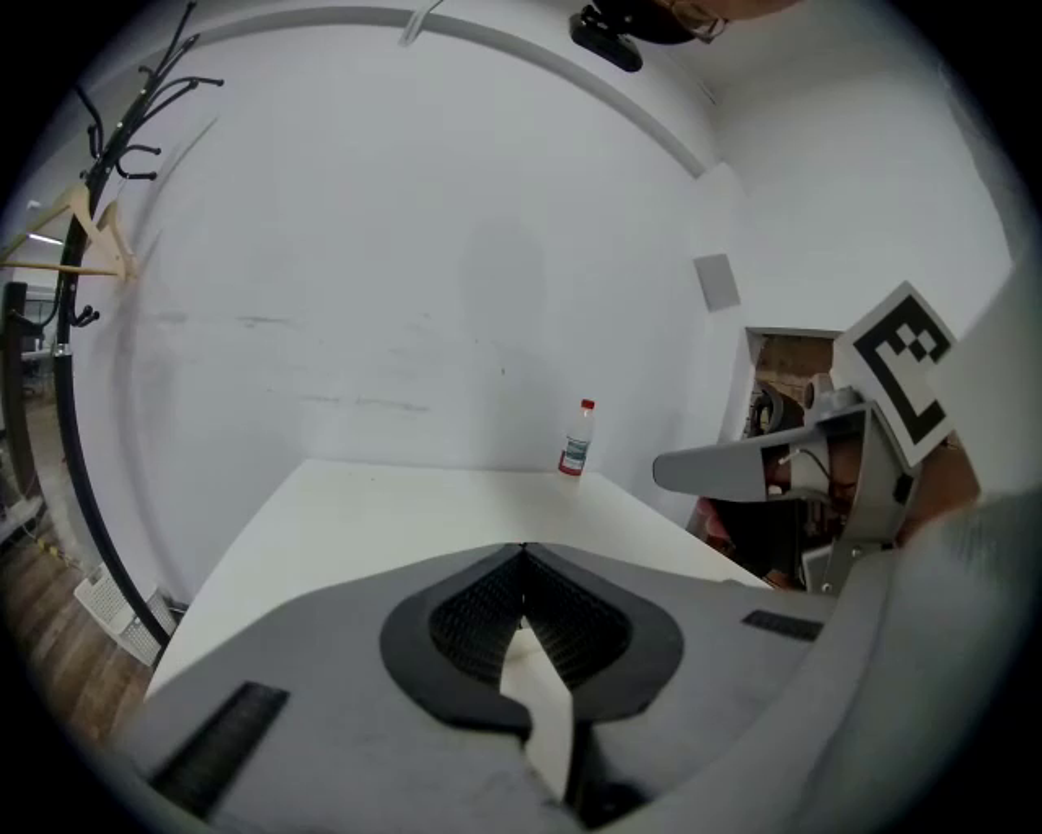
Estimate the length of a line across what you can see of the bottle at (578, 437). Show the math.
True size ~ 19.3 cm
Edges: (568, 474), (589, 401)
Size in pixels = sqrt((589 - 568)**2 + (474 - 401)**2) = 76 px
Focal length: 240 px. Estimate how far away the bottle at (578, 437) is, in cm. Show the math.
Depth = focal length * true size / size in pixels = 240 * 19.3 / 76 = 60.9 cm
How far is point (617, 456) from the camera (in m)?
0.805
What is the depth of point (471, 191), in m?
0.466
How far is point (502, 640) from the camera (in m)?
0.078
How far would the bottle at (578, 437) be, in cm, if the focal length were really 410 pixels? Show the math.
Depth = focal length * true size / size in pixels = 410 * 19.3 / 76 = 104.1 cm
